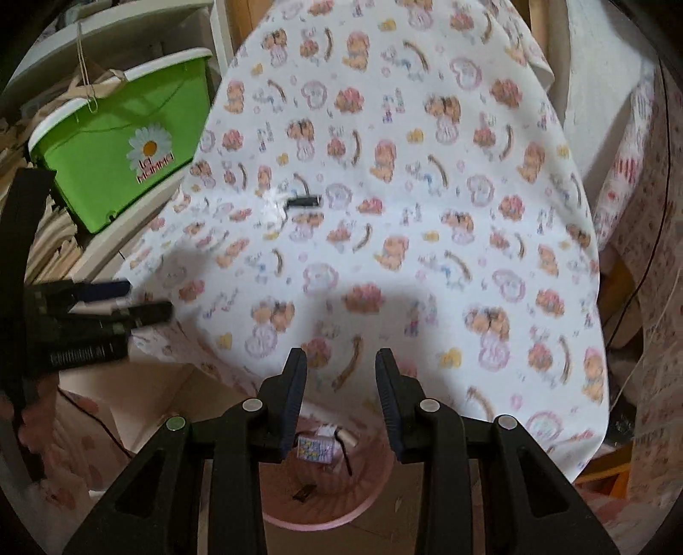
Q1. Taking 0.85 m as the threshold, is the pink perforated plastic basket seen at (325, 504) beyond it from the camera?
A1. No

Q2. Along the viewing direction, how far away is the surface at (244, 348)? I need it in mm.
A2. Approximately 184 mm

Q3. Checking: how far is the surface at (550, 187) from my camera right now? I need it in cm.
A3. Approximately 20.2 cm

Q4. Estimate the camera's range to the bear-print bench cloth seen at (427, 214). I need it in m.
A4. Approximately 0.273 m

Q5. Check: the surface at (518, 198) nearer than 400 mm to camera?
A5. Yes

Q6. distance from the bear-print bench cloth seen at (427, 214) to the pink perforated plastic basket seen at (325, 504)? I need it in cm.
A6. Approximately 49.4 cm

